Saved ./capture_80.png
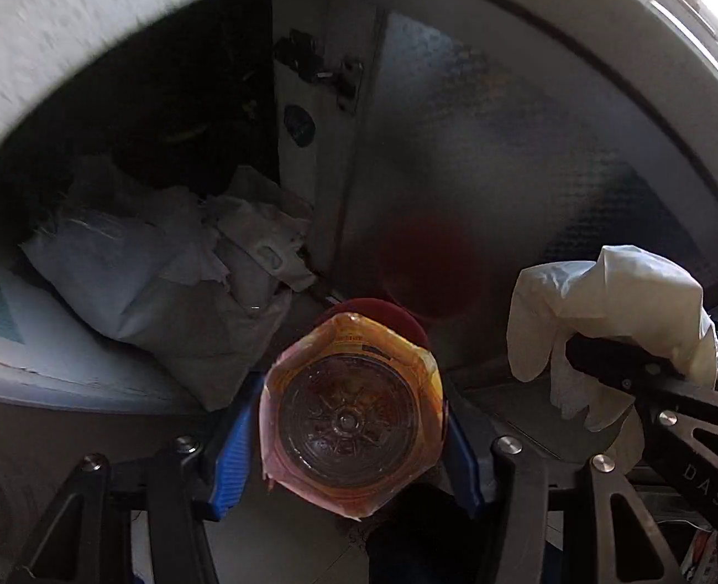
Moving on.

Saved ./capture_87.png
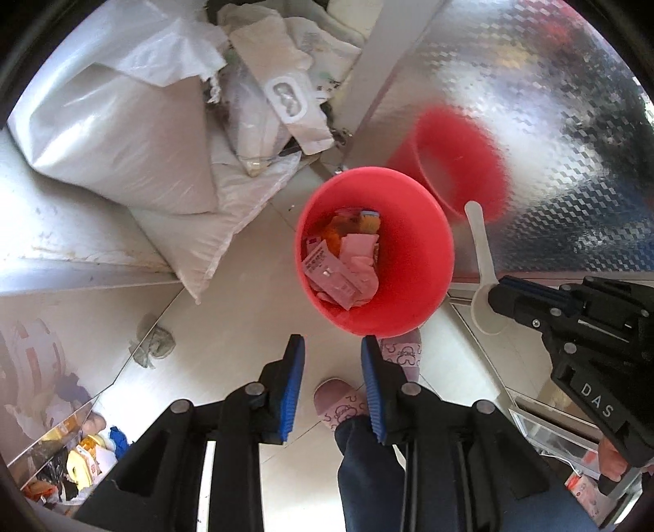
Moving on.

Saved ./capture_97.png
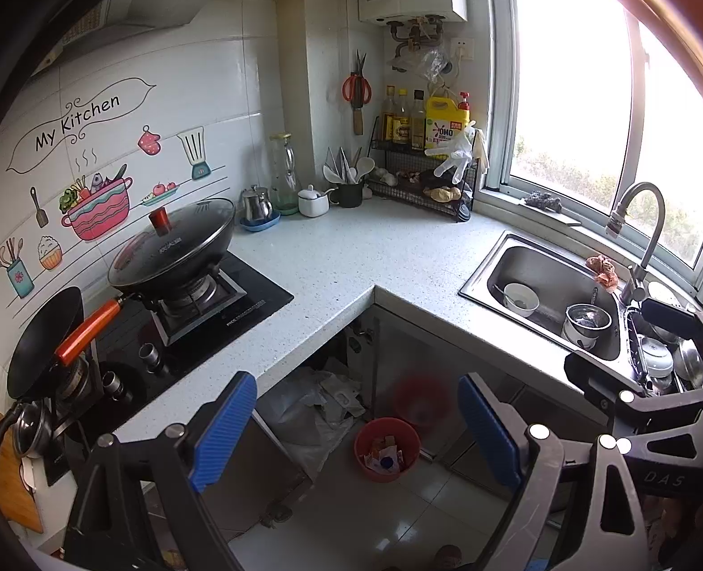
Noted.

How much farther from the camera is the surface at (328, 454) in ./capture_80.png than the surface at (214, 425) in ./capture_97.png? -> 2.3 centimetres
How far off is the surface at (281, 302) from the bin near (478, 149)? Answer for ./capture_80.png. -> 51.0 centimetres
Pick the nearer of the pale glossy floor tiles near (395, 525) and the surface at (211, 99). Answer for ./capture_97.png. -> The surface at (211, 99)
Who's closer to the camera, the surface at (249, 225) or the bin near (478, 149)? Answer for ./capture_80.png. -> The bin near (478, 149)
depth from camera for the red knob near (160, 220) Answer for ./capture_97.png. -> 44.6 centimetres
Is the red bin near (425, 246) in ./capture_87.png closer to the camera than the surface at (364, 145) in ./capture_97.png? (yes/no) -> Yes
